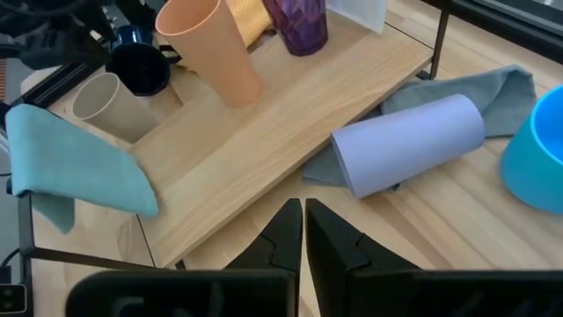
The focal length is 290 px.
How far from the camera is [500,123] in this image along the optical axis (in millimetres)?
306

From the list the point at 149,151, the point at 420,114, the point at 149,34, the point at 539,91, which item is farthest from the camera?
the point at 149,34

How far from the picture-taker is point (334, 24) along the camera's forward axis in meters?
0.403

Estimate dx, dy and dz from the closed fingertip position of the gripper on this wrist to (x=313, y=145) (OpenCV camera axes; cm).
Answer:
(2.8, -3.6, 21.7)

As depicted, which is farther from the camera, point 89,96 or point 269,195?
point 89,96

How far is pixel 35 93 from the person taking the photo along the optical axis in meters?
0.660

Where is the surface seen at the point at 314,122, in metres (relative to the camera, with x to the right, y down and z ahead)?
(0.041, -0.046, 0.339)

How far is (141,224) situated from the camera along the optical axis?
0.352 metres

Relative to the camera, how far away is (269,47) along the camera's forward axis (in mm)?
425

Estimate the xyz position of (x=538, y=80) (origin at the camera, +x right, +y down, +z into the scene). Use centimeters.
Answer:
(29.0, -9.0, 31.9)

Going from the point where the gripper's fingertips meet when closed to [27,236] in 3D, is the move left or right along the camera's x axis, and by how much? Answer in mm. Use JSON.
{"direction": "left", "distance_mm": 194}

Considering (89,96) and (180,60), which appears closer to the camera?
(89,96)

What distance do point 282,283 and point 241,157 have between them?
0.318 m

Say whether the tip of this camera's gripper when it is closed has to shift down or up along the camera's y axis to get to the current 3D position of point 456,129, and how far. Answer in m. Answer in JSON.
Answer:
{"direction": "up", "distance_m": 0.048}

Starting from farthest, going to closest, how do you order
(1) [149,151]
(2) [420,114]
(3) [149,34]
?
(3) [149,34] → (1) [149,151] → (2) [420,114]

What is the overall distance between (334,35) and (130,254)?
0.411 meters

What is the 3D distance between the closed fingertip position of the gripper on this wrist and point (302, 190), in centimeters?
24.5

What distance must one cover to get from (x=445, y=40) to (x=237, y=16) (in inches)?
12.02

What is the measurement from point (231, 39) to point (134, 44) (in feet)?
0.820

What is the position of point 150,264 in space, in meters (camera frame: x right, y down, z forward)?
(-0.168, 0.135, 0.374)

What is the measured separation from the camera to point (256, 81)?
0.377 metres

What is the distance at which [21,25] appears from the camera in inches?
13.32

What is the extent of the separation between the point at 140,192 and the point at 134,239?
0.344 feet

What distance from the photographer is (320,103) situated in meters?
0.350

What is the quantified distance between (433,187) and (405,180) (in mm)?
28

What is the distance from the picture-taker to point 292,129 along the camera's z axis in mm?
345

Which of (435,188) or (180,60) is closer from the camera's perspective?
(435,188)
